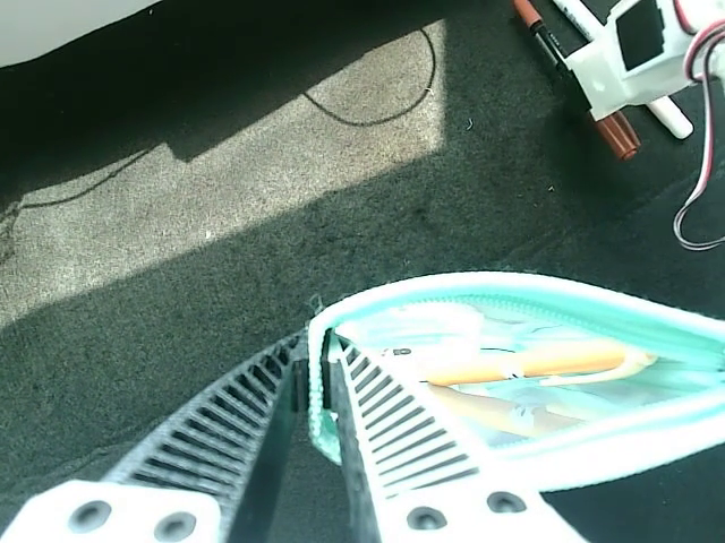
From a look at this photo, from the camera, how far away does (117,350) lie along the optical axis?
288mm

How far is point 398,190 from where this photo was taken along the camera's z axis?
11.19 inches

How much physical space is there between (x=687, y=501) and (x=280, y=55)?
13.02 inches

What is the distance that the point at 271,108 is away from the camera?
11.37 inches

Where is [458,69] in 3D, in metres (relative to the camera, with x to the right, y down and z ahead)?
(0.059, -0.106, 0.283)

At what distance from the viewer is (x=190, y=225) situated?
289 mm

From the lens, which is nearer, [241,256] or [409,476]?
[409,476]

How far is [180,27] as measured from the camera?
293mm

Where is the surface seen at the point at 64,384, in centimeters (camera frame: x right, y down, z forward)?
(-16.0, 6.7, 28.9)

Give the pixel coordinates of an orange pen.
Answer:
[521,364]

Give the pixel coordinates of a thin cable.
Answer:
(366, 123)

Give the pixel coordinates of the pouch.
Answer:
(510, 307)

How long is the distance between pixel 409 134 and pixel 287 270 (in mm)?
102

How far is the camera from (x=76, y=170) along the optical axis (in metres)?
0.293

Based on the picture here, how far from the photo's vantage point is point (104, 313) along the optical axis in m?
0.288

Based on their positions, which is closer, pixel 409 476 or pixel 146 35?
pixel 409 476

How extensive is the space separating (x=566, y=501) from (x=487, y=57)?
0.804ft

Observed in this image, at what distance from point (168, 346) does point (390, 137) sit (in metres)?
0.169

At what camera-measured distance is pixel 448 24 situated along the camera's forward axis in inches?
11.19
